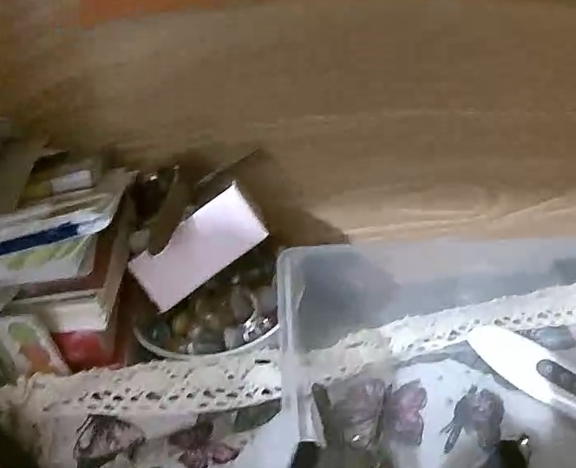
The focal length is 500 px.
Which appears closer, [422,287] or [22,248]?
[22,248]

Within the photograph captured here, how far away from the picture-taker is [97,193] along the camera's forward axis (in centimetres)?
24.1

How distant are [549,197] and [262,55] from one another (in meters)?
0.243

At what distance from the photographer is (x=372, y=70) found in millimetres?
295

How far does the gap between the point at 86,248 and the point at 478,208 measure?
27.4cm

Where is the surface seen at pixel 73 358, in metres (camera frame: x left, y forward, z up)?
(0.114, 0.239, -0.057)

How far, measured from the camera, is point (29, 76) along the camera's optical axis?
266 millimetres

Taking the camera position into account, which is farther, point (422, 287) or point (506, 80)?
point (506, 80)

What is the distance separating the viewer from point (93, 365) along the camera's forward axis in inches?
9.58

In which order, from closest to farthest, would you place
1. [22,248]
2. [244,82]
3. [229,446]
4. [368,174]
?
[22,248] < [229,446] < [244,82] < [368,174]

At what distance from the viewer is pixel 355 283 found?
0.274m

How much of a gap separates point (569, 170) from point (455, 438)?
0.234 m

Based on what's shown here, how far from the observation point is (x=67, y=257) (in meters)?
0.204

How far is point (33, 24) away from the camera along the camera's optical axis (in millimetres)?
250

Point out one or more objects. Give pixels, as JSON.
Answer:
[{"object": "clear plastic box", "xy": [295, 325]}]

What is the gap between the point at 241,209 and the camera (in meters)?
0.258

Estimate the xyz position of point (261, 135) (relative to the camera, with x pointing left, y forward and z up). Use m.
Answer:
(0.018, 0.311, 0.061)

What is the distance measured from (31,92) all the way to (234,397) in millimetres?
219
